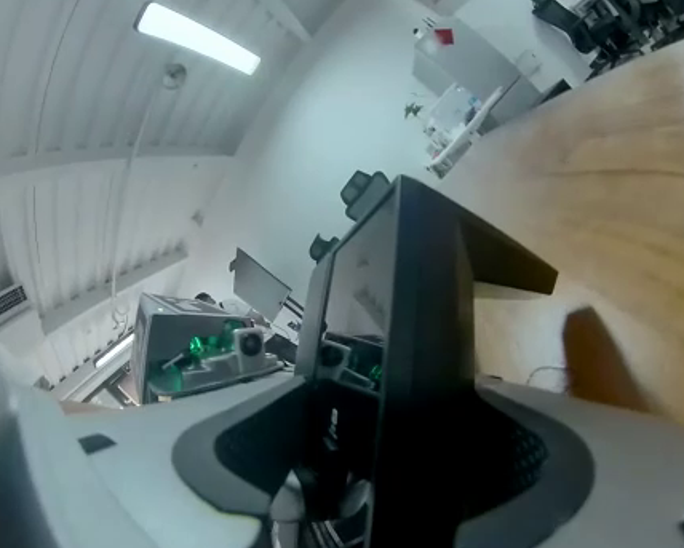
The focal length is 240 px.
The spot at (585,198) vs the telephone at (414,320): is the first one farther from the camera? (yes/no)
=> Yes.
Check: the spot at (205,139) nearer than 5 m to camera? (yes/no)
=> Yes.
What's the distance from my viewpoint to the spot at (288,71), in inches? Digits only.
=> 82.4
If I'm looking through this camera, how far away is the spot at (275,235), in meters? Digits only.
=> 2.857
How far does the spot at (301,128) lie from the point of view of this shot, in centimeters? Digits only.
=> 229.6
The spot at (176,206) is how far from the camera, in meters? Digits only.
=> 2.631
